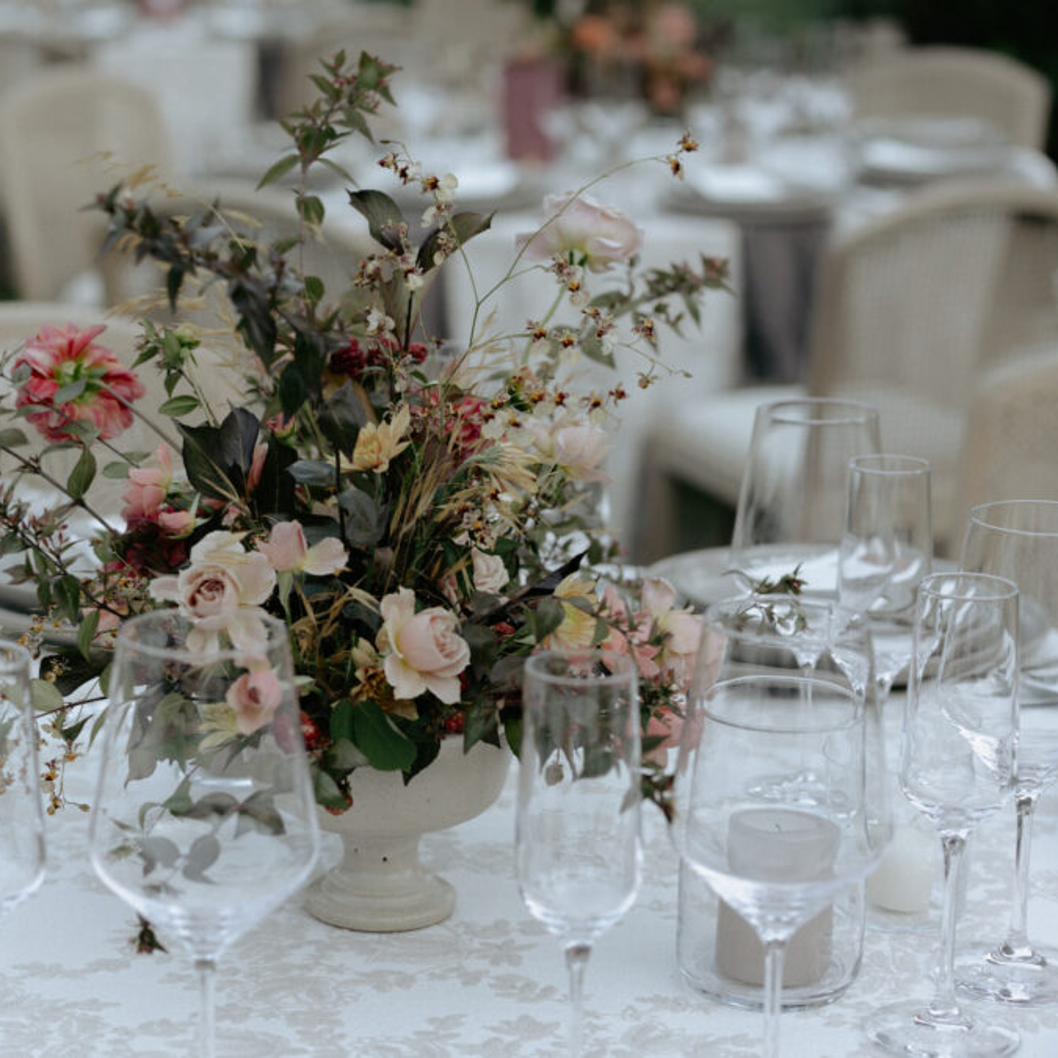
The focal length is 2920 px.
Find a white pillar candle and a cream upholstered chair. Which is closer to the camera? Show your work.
White pillar candle: at (776, 862), depth ≈ 129.8 cm
Cream upholstered chair: at (919, 326), depth ≈ 319.3 cm
Comparison: 129.8 < 319.3
Closer: white pillar candle
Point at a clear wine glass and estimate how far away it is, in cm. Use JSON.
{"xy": [1054, 702], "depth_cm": 147.9}
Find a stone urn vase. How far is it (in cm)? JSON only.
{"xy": [395, 837], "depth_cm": 152.1}
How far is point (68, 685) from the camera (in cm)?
149.4
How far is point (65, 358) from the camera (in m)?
1.485
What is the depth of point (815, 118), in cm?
426.9
